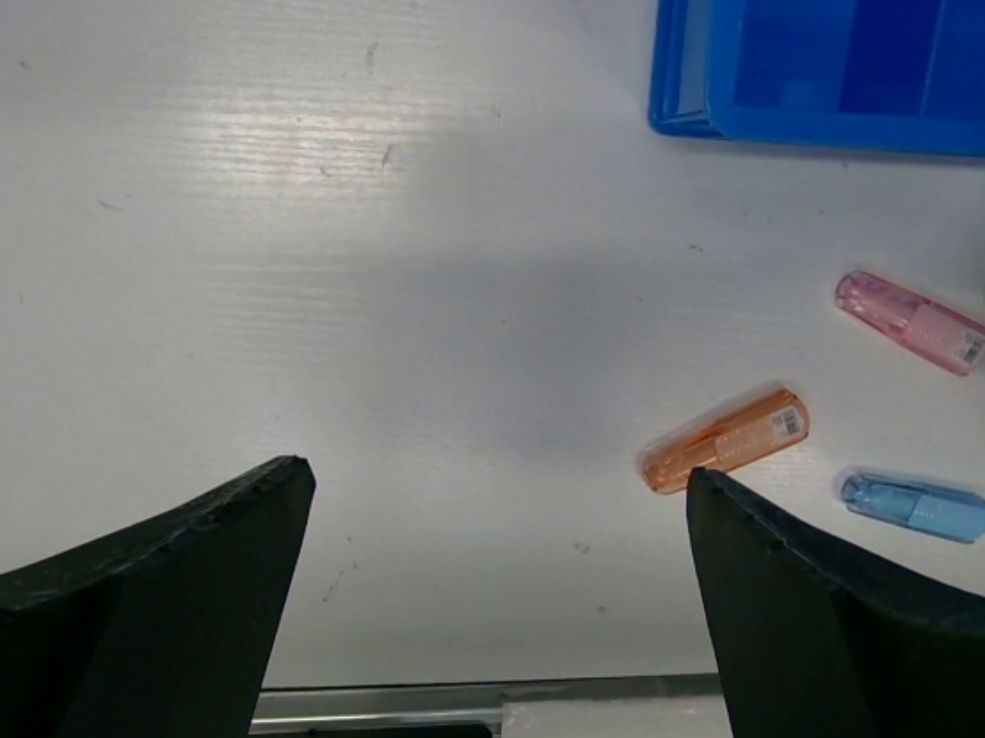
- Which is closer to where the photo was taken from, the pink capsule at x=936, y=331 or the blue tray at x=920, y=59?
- the blue tray
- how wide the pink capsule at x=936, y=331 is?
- roughly 24 mm
